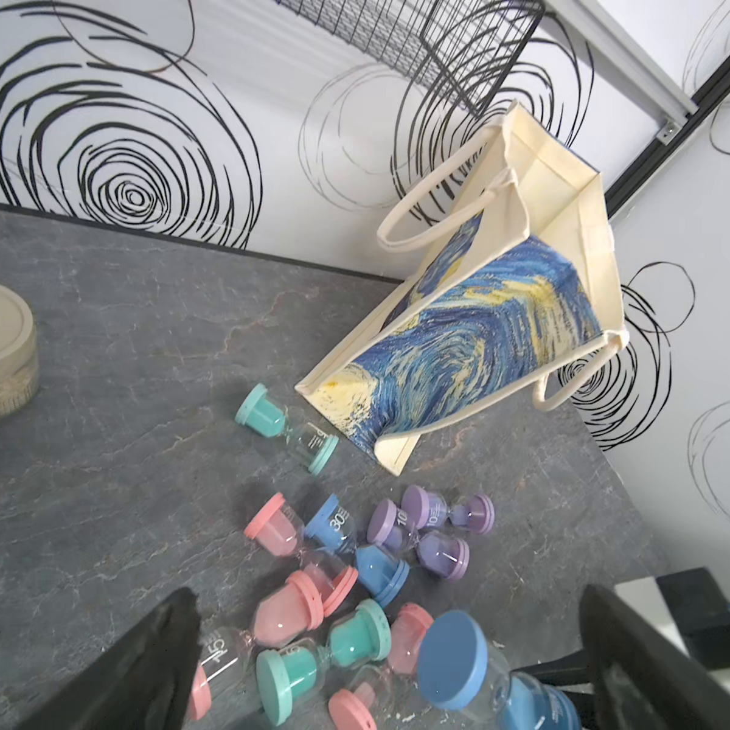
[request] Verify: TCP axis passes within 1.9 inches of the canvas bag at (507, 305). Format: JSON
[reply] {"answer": false}
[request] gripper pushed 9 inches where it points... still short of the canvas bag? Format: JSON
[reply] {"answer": true}
